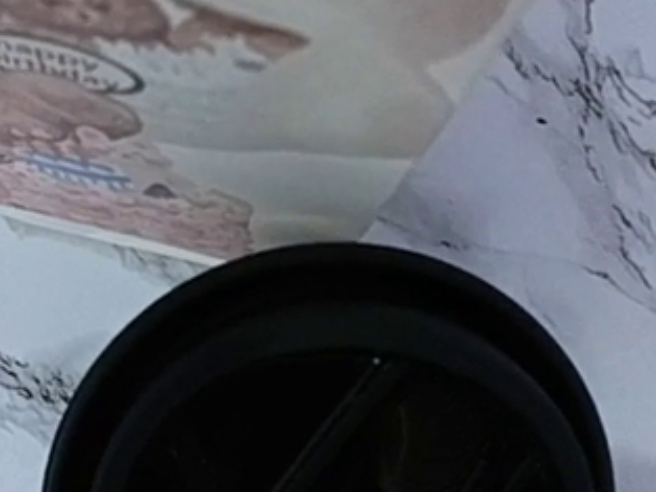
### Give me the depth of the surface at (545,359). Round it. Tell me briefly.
Depth: 10 centimetres.

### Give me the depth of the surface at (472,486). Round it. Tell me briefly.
Depth: 10 centimetres.

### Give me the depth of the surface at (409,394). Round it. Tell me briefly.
Depth: 10 centimetres.

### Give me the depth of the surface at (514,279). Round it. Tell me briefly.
Depth: 22 centimetres.

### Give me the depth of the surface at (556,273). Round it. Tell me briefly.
Depth: 22 centimetres.

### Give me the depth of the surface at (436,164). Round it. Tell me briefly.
Depth: 22 centimetres.

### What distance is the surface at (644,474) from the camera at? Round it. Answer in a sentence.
I'd say 22 centimetres.

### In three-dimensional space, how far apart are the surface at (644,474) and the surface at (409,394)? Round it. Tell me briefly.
Approximately 16 centimetres.

